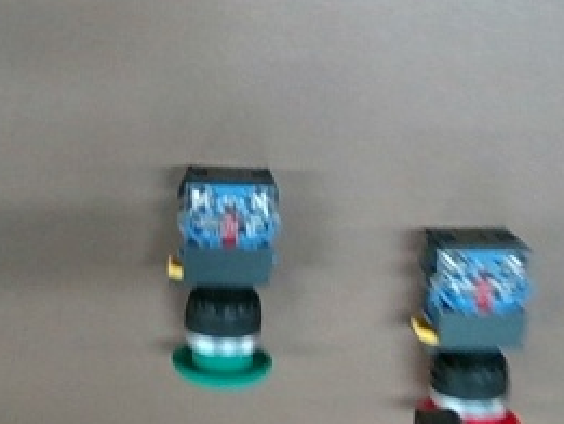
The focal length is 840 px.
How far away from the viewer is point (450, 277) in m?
0.311

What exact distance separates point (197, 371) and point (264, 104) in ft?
0.334

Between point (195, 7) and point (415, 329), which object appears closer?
point (195, 7)

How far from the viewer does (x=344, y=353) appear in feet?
1.141

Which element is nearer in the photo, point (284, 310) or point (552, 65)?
point (552, 65)

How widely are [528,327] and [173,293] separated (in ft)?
0.465

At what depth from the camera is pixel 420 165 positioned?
12.76 inches

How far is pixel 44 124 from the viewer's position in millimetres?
314

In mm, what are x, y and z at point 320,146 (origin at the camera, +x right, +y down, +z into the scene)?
(14, -26, 321)

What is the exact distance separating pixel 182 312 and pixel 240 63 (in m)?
0.103

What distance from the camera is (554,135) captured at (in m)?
0.322

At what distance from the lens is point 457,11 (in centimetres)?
30.6

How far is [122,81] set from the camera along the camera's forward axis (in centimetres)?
31.0

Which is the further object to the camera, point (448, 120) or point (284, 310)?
point (284, 310)

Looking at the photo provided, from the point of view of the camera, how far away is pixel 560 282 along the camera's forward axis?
0.340m

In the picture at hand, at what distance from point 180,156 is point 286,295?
7.0cm

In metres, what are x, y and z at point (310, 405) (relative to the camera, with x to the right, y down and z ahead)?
(0.011, 0.078, 0.354)

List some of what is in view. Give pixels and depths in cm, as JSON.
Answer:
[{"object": "green button", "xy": [223, 275], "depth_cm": 30.7}]
